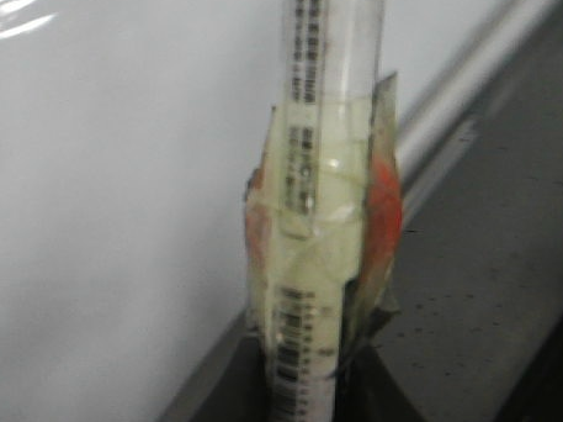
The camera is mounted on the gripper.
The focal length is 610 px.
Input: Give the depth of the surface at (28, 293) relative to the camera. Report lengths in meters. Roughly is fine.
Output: About 0.18 m.
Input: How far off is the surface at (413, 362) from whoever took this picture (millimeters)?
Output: About 985 mm.
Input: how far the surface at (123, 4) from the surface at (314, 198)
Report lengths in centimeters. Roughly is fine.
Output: About 10 cm.
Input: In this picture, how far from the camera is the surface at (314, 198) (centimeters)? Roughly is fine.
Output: About 9 cm.
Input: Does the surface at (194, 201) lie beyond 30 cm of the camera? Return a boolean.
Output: False
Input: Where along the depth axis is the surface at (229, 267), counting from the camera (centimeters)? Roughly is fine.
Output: About 21 cm.
